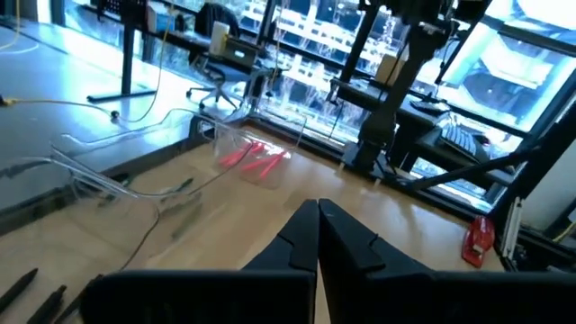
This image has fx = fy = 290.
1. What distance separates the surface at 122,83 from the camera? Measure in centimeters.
That's 297.7 centimeters.
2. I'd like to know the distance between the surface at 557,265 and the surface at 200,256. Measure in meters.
approx 0.860 meters
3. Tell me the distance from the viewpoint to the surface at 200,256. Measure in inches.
15.7 inches from the camera.
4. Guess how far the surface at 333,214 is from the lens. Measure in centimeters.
Depth: 9.0 centimeters.
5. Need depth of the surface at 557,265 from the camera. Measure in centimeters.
Looks like 71.9 centimeters.
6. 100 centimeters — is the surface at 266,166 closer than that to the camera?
Yes.
